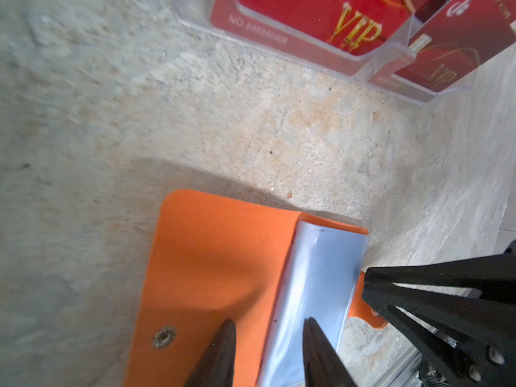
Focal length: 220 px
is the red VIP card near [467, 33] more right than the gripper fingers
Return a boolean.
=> true
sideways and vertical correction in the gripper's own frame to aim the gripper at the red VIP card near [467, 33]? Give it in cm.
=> To center the red VIP card near [467, 33] on the tool axis, the gripper moves 11 cm right and 11 cm up.
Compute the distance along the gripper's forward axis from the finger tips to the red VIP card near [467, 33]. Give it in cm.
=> The red VIP card near [467, 33] is 8 cm ahead.
